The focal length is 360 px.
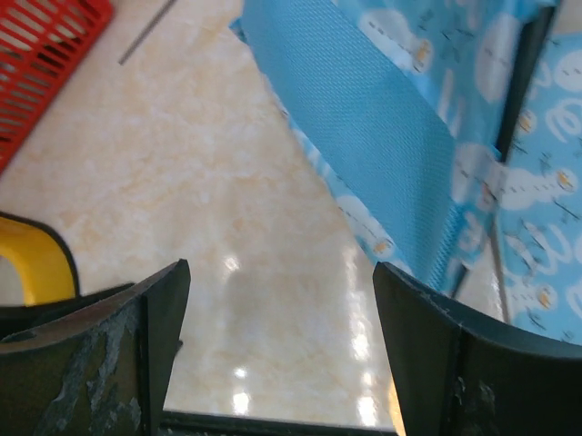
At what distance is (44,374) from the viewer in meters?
0.059

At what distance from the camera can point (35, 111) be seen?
0.495 meters

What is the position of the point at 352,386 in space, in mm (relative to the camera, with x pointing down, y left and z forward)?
(162, -60, 346)

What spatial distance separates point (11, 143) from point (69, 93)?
0.111 m

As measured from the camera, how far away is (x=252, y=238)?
1.288 feet

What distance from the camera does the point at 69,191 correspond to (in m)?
0.487

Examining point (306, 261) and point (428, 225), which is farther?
point (306, 261)

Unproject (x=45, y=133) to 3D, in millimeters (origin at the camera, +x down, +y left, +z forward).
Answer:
(-126, 356, 510)

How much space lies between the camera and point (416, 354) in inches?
4.00

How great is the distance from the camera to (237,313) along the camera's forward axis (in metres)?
0.392

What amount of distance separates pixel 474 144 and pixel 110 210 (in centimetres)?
43.2

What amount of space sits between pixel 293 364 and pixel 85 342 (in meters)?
0.323

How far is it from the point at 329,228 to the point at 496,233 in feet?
0.492

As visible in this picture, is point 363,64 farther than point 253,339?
No

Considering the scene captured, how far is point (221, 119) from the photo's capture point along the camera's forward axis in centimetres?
41.6

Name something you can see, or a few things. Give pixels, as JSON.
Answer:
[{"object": "mesh", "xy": [364, 127]}]

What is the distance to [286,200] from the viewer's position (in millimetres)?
383

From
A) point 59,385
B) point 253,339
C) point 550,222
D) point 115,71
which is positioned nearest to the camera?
point 59,385
